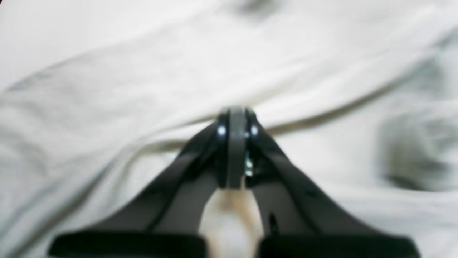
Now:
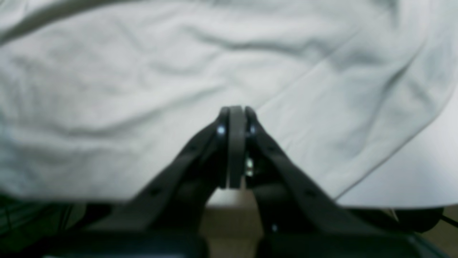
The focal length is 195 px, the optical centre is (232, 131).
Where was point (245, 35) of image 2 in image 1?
out of view
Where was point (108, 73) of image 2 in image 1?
out of view
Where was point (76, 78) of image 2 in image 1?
out of view
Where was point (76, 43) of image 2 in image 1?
out of view
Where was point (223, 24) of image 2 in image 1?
out of view
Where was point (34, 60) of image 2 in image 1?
out of view
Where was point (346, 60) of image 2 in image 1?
out of view
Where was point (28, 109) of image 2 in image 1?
out of view
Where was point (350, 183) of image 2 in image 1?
out of view
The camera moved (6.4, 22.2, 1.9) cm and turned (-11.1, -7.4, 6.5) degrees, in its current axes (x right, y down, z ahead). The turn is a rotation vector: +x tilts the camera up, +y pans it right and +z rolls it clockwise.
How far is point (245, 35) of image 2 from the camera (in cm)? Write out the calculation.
In image 1: out of view, so can't triangulate
Depth by eye ≈ 15.8 cm
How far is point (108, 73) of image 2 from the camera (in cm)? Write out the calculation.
In image 1: out of view, so can't triangulate
Depth by eye ≈ 16.9 cm
